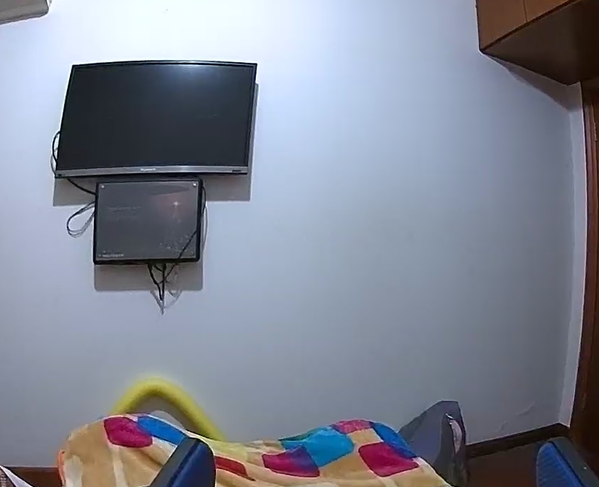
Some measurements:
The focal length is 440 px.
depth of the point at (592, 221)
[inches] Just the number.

74.4

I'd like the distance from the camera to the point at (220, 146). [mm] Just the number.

1530

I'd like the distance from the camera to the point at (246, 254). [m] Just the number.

1.612

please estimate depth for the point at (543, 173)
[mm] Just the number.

1968

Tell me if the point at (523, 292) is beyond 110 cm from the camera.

yep

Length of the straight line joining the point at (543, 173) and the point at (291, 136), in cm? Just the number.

129.7

